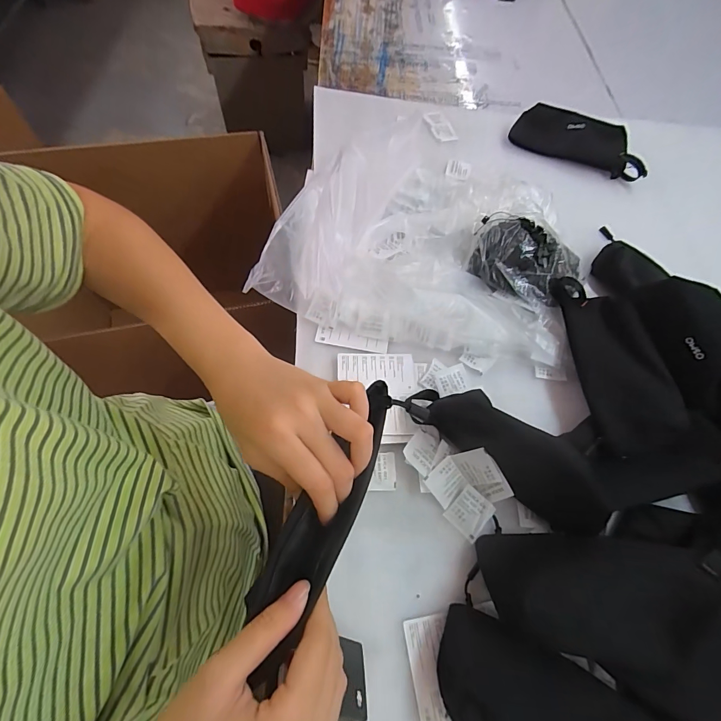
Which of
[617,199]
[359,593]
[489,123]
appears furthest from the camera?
[489,123]

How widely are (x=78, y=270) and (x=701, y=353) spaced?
0.61 meters

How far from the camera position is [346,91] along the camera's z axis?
72.2cm

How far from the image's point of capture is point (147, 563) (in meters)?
0.27

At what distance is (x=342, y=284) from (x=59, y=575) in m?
0.35

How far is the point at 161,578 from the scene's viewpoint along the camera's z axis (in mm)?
271

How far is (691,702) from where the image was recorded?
0.30 meters

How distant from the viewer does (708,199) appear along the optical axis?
2.224ft

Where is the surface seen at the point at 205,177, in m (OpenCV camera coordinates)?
(-0.414, -0.490, 1.019)

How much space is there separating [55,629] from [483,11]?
1318mm

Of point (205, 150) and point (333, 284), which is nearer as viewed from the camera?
point (333, 284)

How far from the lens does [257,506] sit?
40.1cm

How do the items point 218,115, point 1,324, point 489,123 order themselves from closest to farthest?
point 1,324, point 489,123, point 218,115

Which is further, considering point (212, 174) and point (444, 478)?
point (212, 174)

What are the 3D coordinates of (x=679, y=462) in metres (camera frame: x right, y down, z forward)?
(0.333, 0.106, 0.398)

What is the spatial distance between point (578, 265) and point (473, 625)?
461 millimetres

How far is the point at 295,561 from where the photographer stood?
0.764 feet

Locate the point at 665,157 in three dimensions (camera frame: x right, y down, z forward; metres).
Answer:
(0.550, -0.366, 0.688)

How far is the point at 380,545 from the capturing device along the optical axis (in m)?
0.38

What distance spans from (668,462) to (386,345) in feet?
1.07

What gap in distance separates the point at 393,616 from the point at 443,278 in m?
0.36

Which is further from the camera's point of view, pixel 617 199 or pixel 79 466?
pixel 617 199

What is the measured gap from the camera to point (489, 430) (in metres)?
0.36
